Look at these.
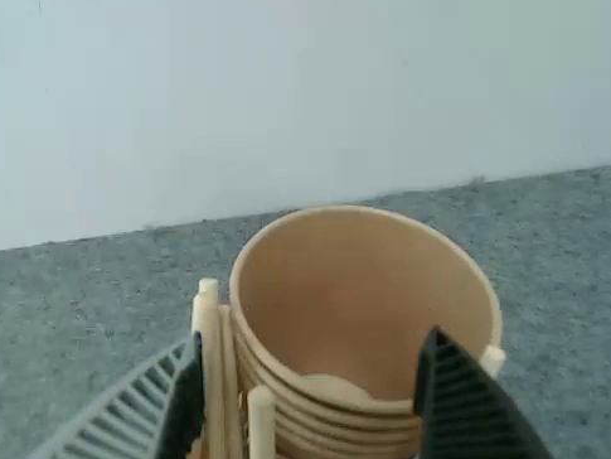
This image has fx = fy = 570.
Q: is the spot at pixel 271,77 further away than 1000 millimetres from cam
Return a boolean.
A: False
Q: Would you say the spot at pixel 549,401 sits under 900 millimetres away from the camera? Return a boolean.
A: True
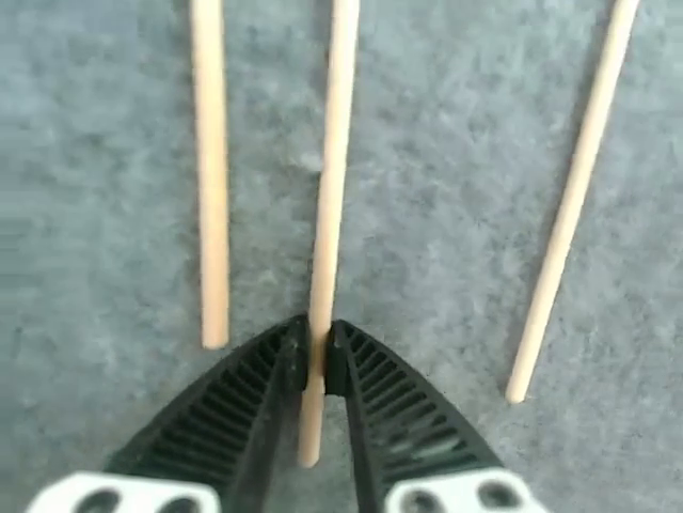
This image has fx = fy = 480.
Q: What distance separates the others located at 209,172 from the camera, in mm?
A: About 122 millimetres.
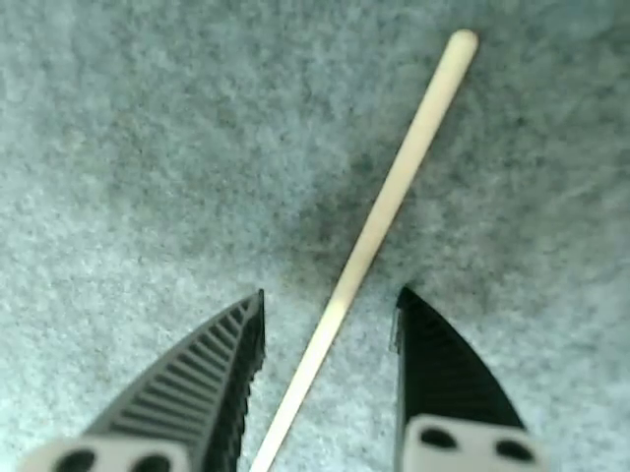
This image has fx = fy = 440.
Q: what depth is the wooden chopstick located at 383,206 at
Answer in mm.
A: About 137 millimetres.
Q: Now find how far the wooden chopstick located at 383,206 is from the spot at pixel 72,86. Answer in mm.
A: About 112 millimetres.
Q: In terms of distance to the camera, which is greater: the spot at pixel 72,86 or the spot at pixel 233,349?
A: The spot at pixel 72,86.
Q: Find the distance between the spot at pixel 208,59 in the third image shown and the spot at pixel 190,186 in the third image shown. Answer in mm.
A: About 42 millimetres.
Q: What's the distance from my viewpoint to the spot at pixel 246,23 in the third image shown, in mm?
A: About 129 millimetres.
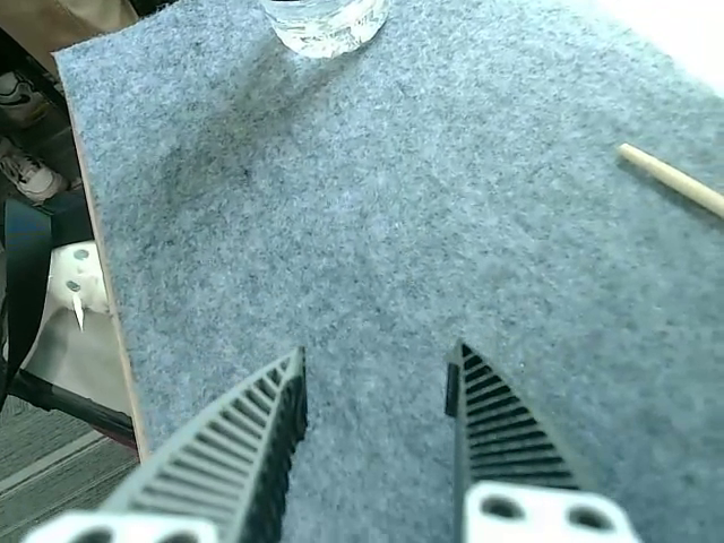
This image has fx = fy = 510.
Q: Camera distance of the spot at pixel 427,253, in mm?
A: About 188 millimetres.
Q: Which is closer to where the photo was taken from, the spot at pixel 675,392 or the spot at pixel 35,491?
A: The spot at pixel 675,392.
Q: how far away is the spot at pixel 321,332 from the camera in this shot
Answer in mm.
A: About 186 millimetres.
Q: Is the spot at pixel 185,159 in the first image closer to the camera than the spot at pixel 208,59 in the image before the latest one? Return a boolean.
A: False
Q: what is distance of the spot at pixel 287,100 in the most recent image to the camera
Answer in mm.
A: About 240 millimetres.
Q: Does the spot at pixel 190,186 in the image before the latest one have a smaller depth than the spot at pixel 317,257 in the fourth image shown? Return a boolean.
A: True
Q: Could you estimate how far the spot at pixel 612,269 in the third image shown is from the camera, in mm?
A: About 128 millimetres.
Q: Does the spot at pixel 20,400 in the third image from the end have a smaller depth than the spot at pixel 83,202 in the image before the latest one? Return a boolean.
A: True
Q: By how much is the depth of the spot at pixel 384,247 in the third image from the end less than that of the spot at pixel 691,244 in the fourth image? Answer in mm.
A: 23 millimetres.
